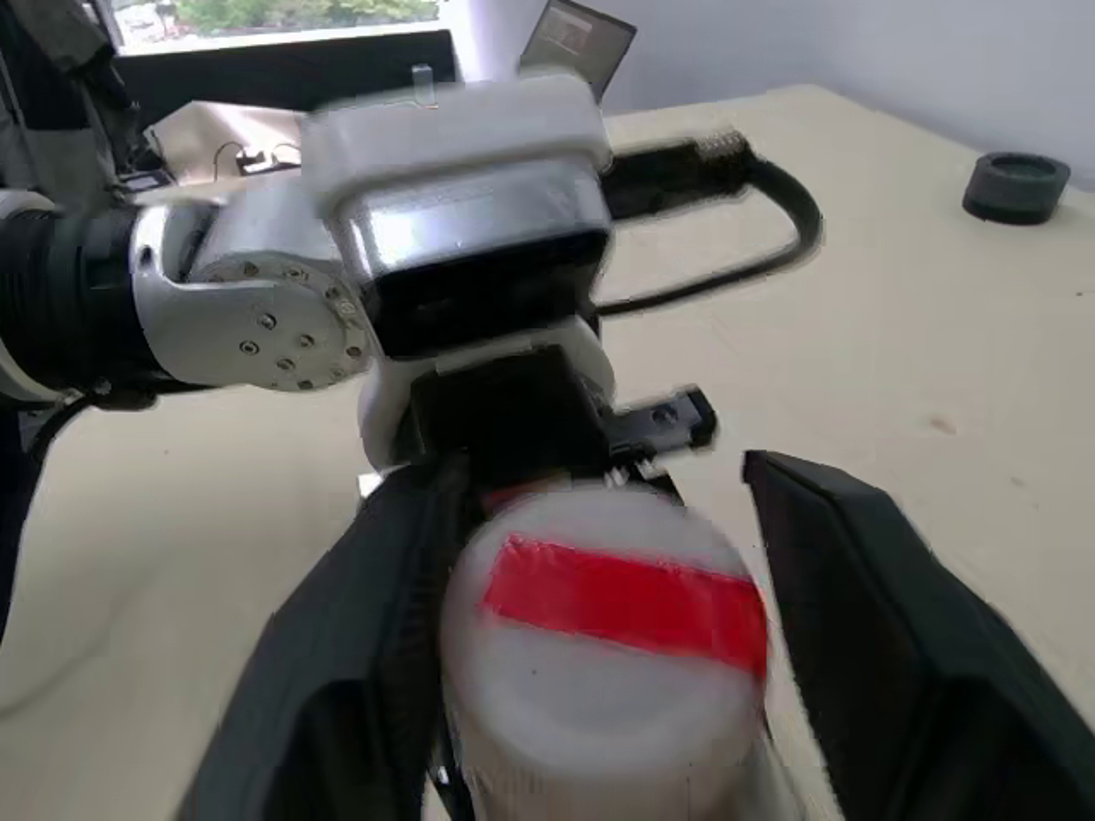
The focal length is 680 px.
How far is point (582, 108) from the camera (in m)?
0.110
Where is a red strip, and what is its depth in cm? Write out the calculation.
Location: (659, 608)
Opposite edges: (493, 569), (765, 631)
Size in the image = sqrt((765 - 493)^2 + (631 - 569)^2) = 279 px
Physical size: about 3.3 cm
Depth = focal length * physical size / size in the image = 680 * 3.3 / 279 = 8.0 cm
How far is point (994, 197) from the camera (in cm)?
54.1
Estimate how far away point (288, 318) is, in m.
0.215
